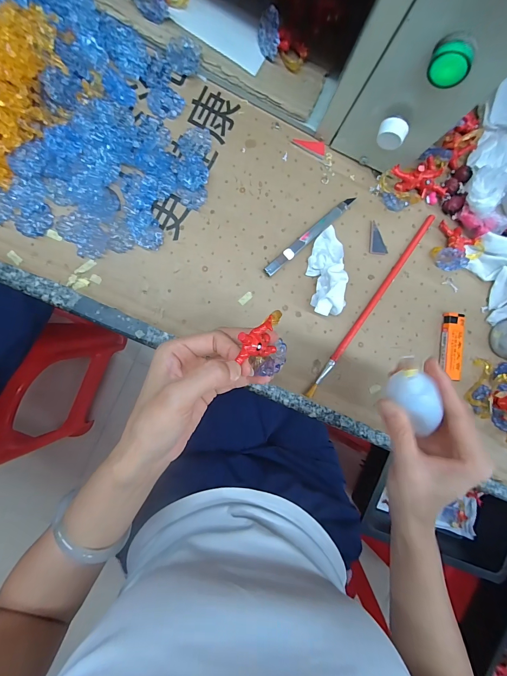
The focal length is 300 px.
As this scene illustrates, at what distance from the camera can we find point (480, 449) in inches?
8.71

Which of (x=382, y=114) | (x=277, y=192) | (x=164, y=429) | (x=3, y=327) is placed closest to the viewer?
(x=164, y=429)

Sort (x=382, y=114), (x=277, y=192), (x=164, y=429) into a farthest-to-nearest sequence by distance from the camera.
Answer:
(x=277, y=192)
(x=382, y=114)
(x=164, y=429)

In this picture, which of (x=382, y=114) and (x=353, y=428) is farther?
(x=353, y=428)

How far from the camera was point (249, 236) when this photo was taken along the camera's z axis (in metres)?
0.345

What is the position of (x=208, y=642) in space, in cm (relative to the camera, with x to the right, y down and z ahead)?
(-2.9, 19.2, 19.2)

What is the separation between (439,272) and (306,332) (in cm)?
18.5

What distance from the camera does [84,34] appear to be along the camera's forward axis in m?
0.299

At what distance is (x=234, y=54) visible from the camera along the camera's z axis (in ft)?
1.068

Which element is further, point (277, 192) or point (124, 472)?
point (277, 192)

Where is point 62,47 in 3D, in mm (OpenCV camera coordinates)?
(-185, -280, 292)

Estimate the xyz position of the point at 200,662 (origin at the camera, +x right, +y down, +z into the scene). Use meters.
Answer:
(-0.032, 0.194, 0.181)

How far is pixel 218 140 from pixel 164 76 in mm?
88

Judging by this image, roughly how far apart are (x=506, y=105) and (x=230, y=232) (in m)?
0.347

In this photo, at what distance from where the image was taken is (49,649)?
24.5 cm

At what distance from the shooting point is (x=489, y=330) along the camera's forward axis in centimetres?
38.1

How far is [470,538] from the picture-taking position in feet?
2.087

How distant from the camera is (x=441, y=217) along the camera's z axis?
374mm

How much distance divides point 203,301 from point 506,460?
0.425 m

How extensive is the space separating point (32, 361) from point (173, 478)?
1.459 feet

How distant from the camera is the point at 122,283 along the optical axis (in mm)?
326

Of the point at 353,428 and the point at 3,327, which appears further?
the point at 3,327

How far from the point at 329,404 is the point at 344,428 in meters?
0.038
